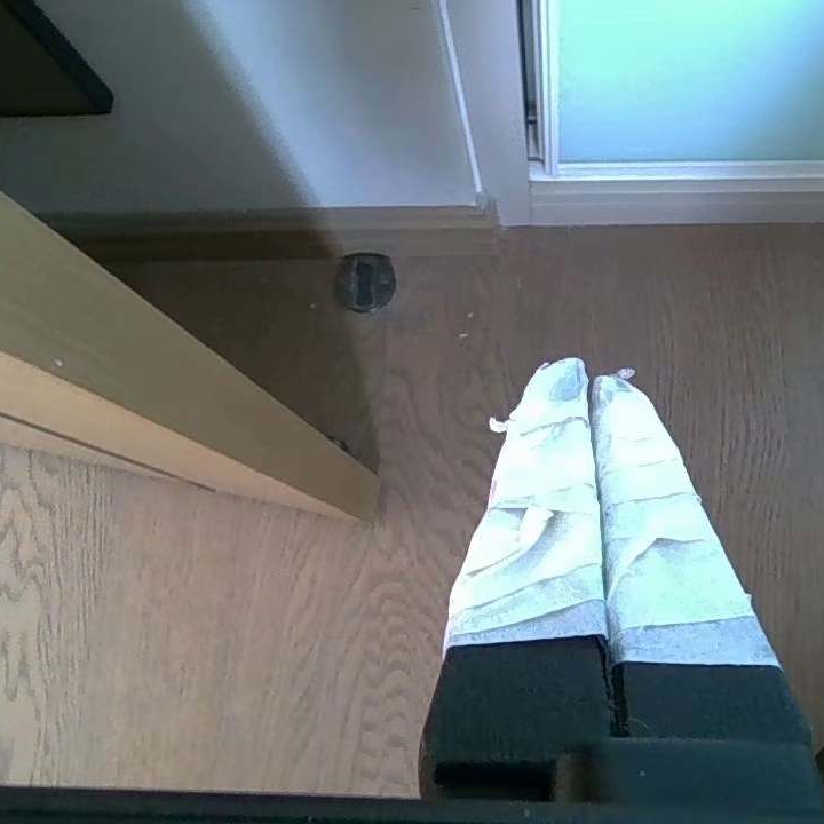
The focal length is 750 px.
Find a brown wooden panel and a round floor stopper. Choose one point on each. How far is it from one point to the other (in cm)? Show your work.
Brown wooden panel: at (5, 309), depth: about 22.9 cm
Round floor stopper: at (364, 283), depth: about 76.1 cm
Difference in the image plane: about 10.8 cm
Depth difference = 76.1 - 22.9 = 53.2 cm
Straight-line distance = sqrt(difference in the image plane^2 + depth difference^2) = sqrt(10.8^2 + 53.2^2) = 54.3 cm
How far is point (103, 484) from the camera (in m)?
0.725
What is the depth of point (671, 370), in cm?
72.9
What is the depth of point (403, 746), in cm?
65.2
